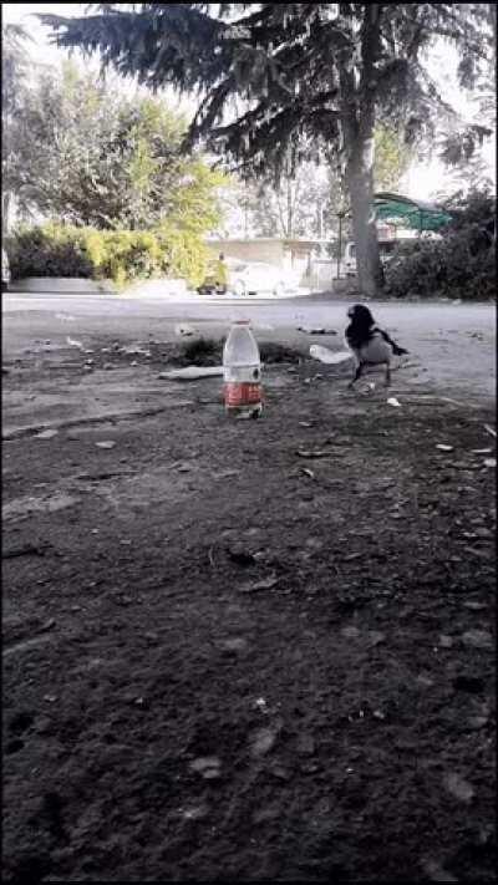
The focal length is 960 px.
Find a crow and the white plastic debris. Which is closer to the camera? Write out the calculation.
Crow: at (369, 342), depth ≈ 213.5 cm
White plastic debris: at (191, 372), depth ≈ 302.4 cm
Compare the depths: 213.5 < 302.4
Closer: crow
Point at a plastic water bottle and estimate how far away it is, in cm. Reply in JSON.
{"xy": [242, 372], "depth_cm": 231.4}
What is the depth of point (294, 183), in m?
2.50
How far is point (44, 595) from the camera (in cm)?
140.1
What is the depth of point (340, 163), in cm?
235.0
